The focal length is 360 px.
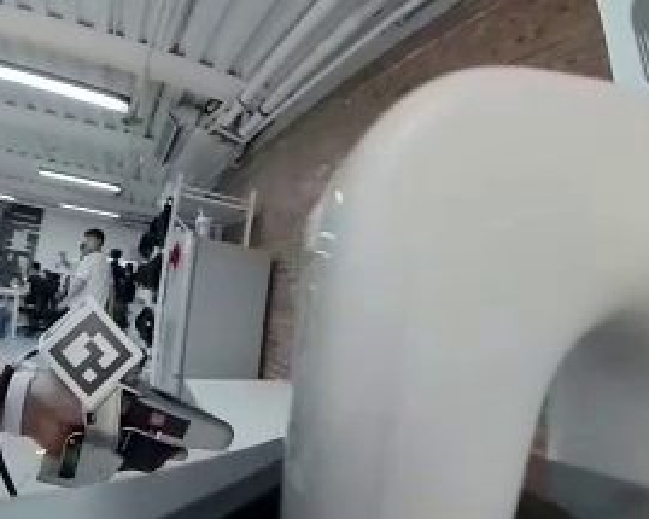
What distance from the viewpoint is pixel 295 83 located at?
2.179m

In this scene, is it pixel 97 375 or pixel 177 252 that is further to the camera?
pixel 177 252

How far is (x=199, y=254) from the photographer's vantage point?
7.083 feet

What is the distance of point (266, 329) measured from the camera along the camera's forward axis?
2467mm

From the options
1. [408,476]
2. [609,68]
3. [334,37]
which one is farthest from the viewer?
[334,37]

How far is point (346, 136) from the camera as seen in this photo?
2.028 meters

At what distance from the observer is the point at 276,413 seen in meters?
1.381

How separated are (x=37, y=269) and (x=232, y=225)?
3.146m

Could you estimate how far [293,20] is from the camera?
86.34 inches

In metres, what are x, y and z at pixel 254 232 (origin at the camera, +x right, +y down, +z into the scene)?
(-0.588, -0.222, 3.050)

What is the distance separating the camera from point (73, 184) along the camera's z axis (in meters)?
4.380

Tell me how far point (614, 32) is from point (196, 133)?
3.382 m

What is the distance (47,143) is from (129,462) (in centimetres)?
545.8

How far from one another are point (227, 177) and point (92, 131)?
1.690 metres

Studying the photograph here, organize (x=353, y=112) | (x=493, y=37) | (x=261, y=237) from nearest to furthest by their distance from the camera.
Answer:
1. (x=493, y=37)
2. (x=353, y=112)
3. (x=261, y=237)

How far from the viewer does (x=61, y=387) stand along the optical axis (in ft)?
0.871

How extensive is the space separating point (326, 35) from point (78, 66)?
2.379 metres

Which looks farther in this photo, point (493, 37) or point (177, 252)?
point (177, 252)

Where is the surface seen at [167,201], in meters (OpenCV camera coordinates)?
(-1.189, -0.433, 2.672)

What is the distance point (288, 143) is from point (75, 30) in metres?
1.859

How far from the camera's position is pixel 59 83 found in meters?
2.334

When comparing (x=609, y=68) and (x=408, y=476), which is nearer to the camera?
(x=408, y=476)

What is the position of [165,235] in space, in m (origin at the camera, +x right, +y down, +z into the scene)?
(-1.218, -0.182, 2.711)
